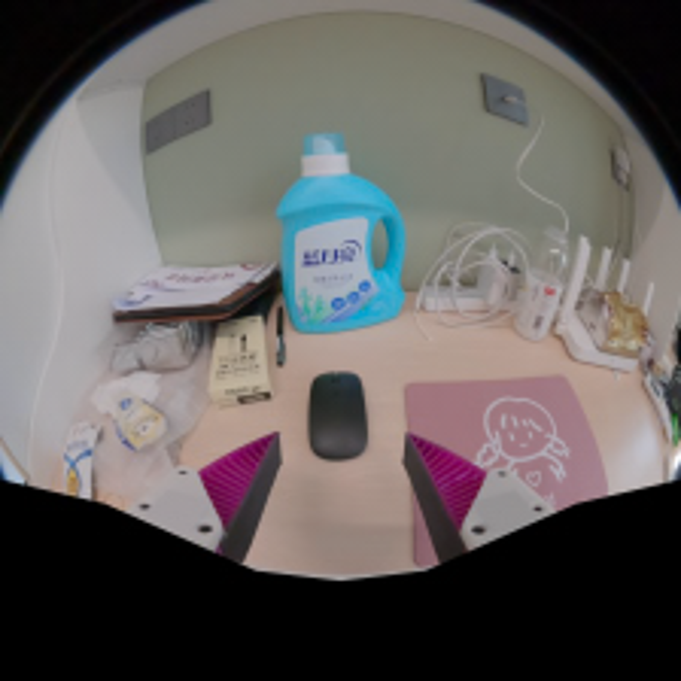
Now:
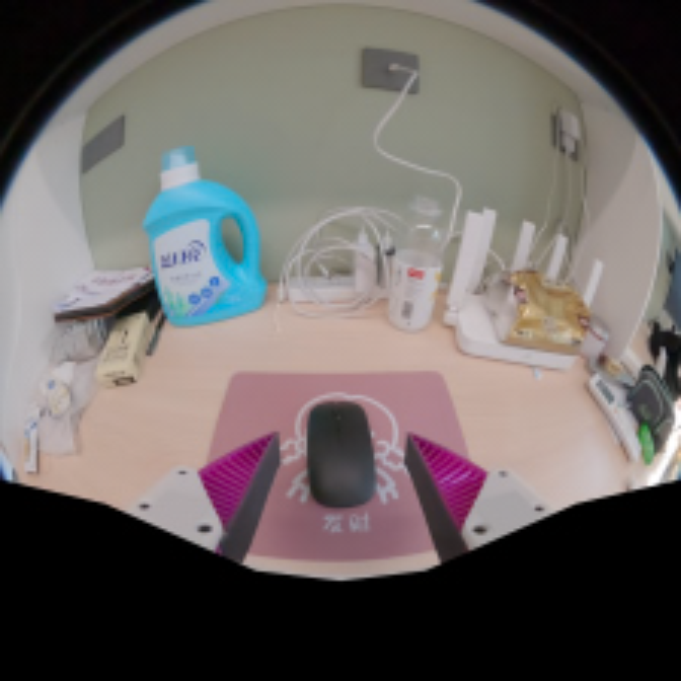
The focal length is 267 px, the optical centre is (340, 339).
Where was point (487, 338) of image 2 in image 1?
[590, 347]
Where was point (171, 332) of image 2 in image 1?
[297, 340]
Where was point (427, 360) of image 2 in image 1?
[553, 366]
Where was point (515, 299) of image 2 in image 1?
[608, 314]
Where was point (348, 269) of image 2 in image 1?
[470, 281]
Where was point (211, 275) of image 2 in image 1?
[362, 278]
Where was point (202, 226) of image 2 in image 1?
[360, 225]
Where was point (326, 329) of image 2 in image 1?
[472, 339]
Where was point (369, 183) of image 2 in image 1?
[493, 202]
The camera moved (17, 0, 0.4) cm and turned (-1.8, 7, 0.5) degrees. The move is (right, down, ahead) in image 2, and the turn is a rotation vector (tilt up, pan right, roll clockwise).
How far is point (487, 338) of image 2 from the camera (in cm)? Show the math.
Match in image 1: (590, 347)
Lens distortion: too large to triangulate
Depth by eye ≈ 32.5 cm
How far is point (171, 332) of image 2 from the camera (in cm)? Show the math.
Match in image 1: (297, 340)
Lens distortion: too large to triangulate
Depth by eye ≈ 37.0 cm
